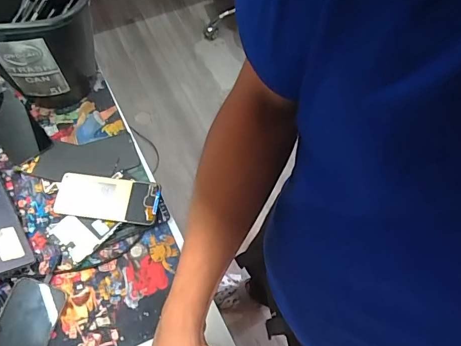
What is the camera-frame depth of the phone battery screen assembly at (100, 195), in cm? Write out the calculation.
Edge pixels: (57, 193), (158, 205)
True size across the view ≈ 15.7 cm
Apparent size = √((158 − 57)² + (205 − 193)²) = 102 px
Focal length ≈ 390 px
Distance from the camera = focal length × true size ÷ apparent size = 390 × 15.7 ÷ 102 = 60.0 cm
